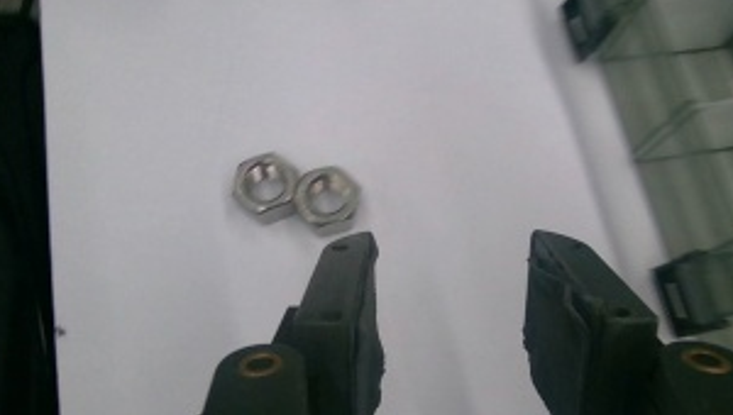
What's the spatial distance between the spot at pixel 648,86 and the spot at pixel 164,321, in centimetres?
19.0 cm
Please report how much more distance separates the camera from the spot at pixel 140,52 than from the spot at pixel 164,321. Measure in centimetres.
3.5 cm
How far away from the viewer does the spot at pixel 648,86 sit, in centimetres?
19.2 cm
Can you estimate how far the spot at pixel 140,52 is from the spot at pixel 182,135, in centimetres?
3.9 cm
